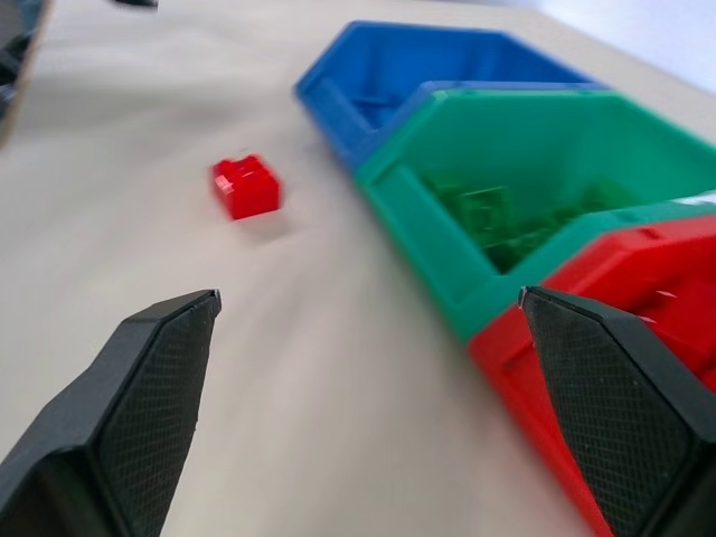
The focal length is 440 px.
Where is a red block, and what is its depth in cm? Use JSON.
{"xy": [247, 187], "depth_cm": 25.0}
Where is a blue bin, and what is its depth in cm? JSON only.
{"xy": [378, 72], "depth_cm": 32.7}
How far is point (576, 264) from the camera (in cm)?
15.7
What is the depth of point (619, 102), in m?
0.271
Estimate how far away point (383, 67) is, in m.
0.327
